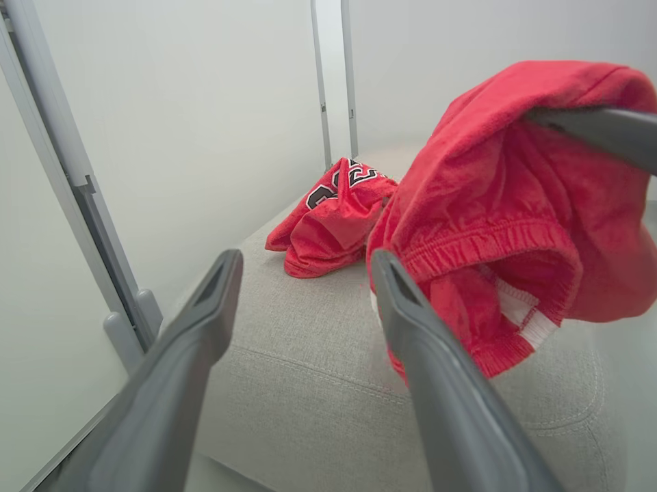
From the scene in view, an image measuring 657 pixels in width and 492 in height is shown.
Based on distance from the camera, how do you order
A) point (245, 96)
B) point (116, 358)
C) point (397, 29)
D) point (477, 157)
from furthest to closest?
1. point (397, 29)
2. point (245, 96)
3. point (116, 358)
4. point (477, 157)

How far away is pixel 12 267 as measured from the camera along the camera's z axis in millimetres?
478

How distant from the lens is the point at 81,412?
0.599 m

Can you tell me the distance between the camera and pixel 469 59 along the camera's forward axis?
108.8 cm

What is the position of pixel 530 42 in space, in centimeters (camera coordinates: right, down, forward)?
(62.1, -62.5, 99.9)

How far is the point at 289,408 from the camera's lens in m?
0.356

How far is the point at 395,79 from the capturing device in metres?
1.217

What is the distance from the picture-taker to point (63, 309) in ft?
1.819

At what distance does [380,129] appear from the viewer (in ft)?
4.381

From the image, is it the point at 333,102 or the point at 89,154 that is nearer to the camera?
the point at 89,154

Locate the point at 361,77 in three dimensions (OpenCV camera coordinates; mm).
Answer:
(126, -653, 1269)

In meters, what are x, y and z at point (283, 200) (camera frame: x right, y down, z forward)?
(-0.162, -0.167, 1.206)

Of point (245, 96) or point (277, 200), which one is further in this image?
point (277, 200)

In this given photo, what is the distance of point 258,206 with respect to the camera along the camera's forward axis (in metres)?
1.067

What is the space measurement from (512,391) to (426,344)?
280 millimetres

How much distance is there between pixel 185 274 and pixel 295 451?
1.838 ft

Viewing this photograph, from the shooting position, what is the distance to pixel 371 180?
0.391m

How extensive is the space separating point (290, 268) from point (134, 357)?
1.555 ft

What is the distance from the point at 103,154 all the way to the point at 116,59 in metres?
0.181

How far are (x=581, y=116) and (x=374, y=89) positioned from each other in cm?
124.6

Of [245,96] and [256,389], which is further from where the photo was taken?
[245,96]

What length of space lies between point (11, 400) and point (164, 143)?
534mm

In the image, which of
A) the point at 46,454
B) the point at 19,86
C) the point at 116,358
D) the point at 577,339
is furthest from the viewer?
the point at 116,358
